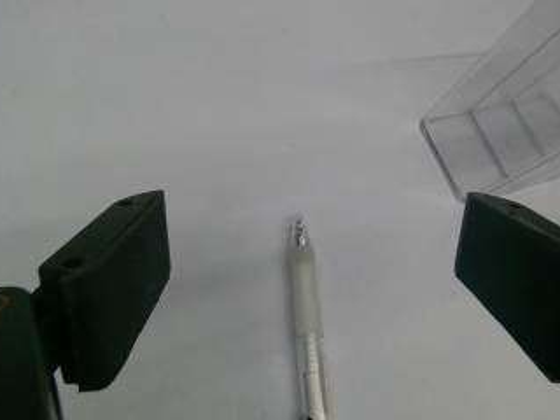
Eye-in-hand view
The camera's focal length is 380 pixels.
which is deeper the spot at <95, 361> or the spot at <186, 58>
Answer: The spot at <186, 58>.
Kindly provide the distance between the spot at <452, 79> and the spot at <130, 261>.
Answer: 24.9 cm.
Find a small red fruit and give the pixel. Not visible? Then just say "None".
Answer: None
